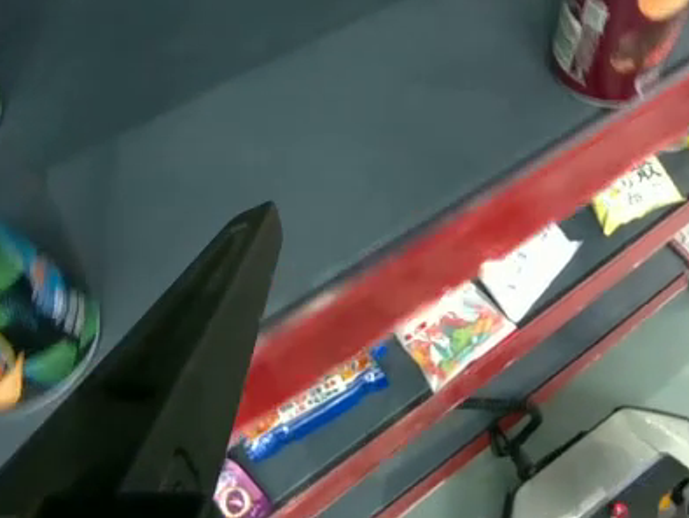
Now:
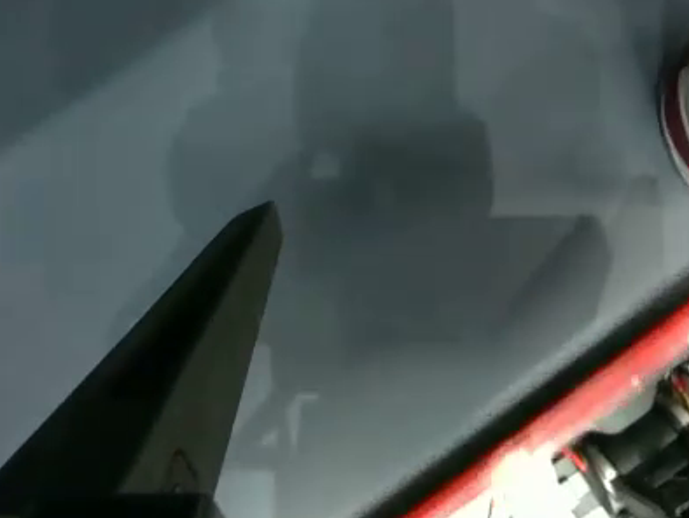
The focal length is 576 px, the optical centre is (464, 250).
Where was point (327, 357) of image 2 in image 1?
[392, 160]
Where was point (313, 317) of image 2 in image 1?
[386, 143]
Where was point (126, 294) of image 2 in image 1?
[289, 134]
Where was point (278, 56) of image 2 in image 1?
[372, 42]
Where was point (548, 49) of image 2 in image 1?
[502, 40]
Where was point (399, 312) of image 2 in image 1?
[430, 141]
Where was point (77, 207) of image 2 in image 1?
[268, 98]
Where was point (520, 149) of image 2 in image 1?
[490, 77]
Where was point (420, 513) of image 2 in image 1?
[441, 236]
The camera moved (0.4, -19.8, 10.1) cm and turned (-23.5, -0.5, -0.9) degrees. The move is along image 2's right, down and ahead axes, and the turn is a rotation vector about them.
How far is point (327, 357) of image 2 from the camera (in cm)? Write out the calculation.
In image 1: (392, 160)
Lens distortion: small
Corrected for the turn = (392, 160) rotated by (23.5, 0.5, 0.9) degrees = (389, -116)
Shift in y = -116 - 357 = -473 px
Pixels from centre = -116 - 250 = -366 px
Depth = (focal length × move down - pixels from centre × move ahead) / shift = (576 × (-19.8) - (-366) × 10.1) / (-473) = (-11404.8 - (-3696.6)) / (-473) = -7708.2 / (-473) = 16.3 cm
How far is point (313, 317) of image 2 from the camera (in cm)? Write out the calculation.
In image 1: (386, 143)
Lens distortion: small
Corrected for the turn = (386, 143) rotated by (23.5, 0.5, 0.9) degrees = (381, -140)
Shift in y = -140 - 317 = -457 px
Pixels from centre = -140 - 250 = -390 px
Depth = (focal length × move down - pixels from centre × move ahead) / shift = (576 × (-19.8) - (-390) × 10.1) / (-457) = (-11404.8 - (-3939)) / (-457) = -7465.8 / (-457) = 16.3 cm
